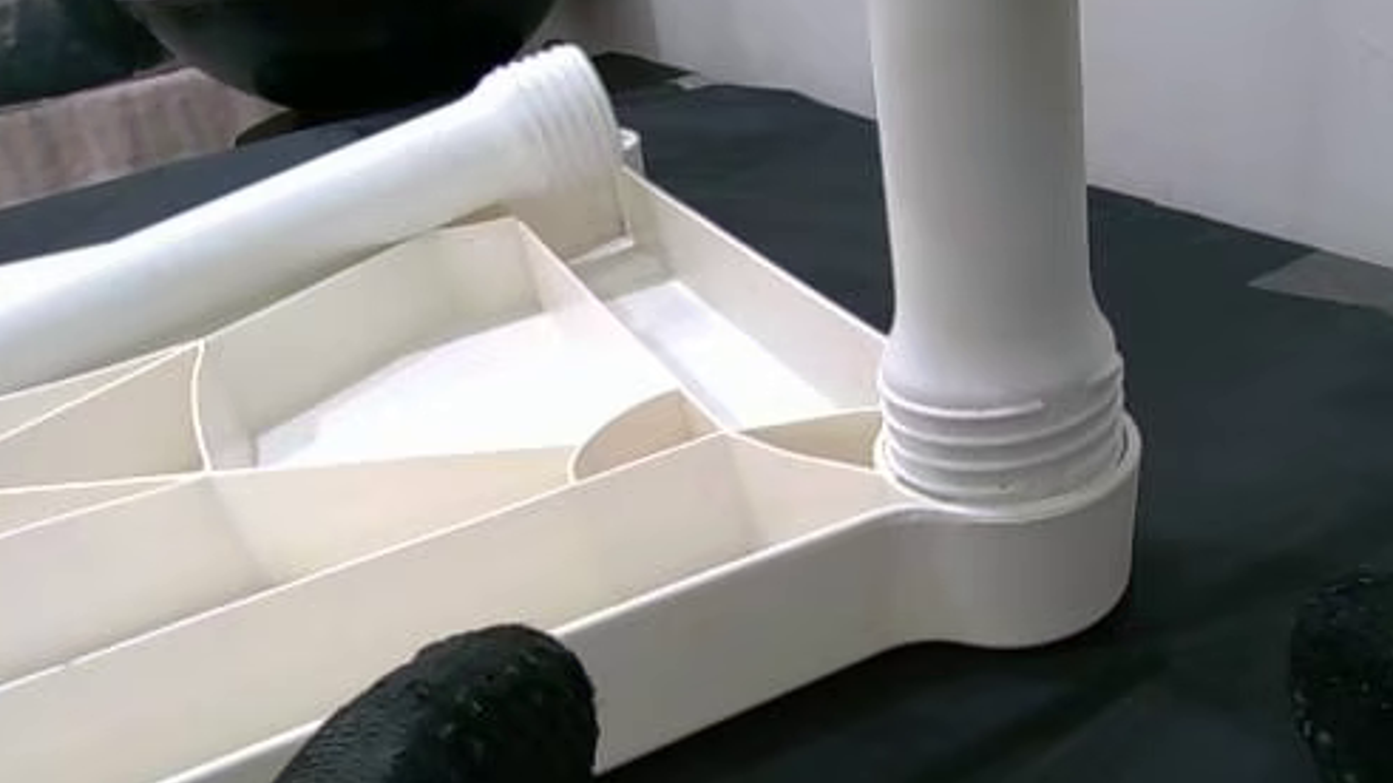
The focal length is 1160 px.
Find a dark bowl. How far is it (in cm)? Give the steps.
Location: (322, 35)
Edge pixels: (168, 46), (552, 3)
Size in pixels = √((552 - 168)² + (46 - 3)²) = 386 px
True size ≈ 25.8 cm
Distance from the camera = focal length · true size / size in pixels = 1160 · 25.8 / 386 = 77.5 cm
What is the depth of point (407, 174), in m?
0.403
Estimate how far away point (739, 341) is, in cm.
38.1
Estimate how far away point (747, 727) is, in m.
0.236
